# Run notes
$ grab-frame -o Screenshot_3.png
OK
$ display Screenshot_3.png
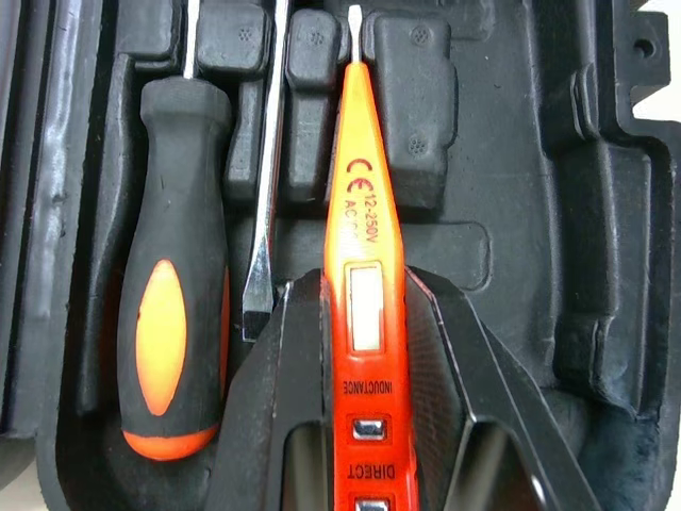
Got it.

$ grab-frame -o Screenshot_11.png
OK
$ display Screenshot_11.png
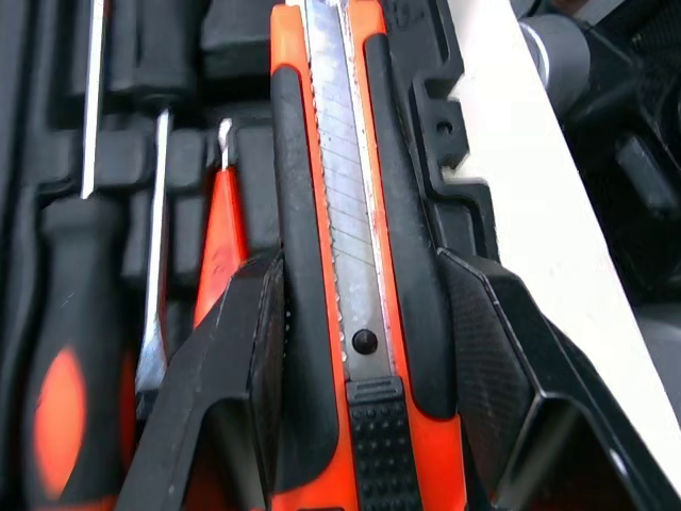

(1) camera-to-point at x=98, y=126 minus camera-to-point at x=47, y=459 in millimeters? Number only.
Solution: 42
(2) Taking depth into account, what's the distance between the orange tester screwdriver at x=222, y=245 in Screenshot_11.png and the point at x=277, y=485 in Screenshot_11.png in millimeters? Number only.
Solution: 63
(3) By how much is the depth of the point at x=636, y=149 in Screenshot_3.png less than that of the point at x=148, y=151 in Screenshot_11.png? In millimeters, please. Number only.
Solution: 22
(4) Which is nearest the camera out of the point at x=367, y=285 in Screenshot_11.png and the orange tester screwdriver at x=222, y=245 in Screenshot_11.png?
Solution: point at x=367, y=285 in Screenshot_11.png
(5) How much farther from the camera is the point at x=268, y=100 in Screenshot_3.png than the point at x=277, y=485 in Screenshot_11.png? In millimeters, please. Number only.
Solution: 26
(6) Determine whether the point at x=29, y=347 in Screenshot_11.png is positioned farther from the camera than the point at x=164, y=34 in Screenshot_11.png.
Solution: No
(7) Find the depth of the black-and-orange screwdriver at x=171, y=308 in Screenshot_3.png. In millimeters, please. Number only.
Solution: 88
